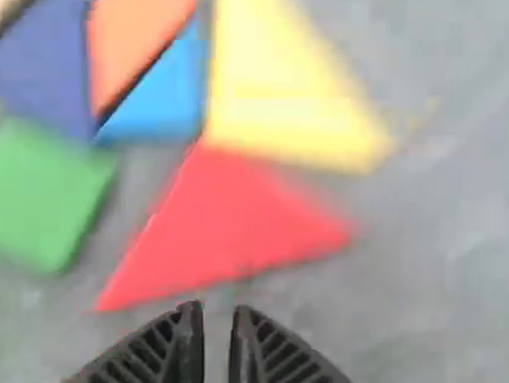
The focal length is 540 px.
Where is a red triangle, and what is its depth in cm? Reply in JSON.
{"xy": [221, 226], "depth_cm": 17.8}
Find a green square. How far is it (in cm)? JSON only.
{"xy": [36, 196], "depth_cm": 15.9}
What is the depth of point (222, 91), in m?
0.18
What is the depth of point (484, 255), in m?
0.22
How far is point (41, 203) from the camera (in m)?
0.16
